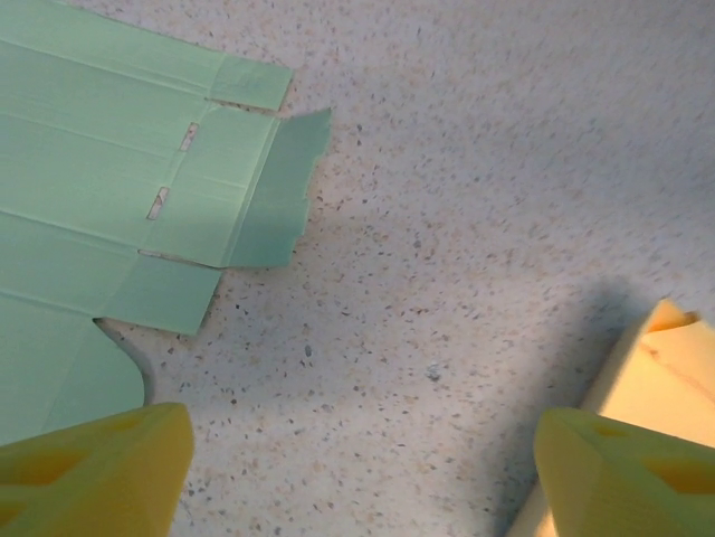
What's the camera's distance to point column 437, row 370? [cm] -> Depth: 22.0 centimetres.
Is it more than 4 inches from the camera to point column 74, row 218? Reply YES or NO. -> YES
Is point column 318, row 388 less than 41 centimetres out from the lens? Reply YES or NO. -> YES
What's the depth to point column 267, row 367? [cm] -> That's 20.8 centimetres.
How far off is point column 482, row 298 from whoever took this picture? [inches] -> 9.4 inches, roughly.
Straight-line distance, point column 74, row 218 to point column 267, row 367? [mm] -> Around 125 millimetres, point to point.
